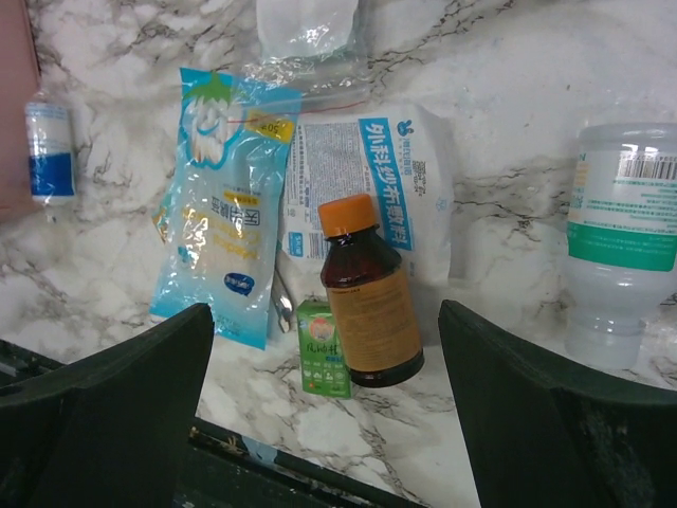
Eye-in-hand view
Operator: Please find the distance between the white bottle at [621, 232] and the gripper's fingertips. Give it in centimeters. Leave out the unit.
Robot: 12
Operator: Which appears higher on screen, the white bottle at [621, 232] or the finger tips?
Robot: the white bottle at [621, 232]
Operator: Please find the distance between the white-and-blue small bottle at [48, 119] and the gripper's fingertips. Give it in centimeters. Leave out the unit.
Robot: 33
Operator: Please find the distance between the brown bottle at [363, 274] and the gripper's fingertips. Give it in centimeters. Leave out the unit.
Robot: 6
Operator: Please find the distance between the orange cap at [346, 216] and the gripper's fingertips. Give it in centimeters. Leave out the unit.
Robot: 7
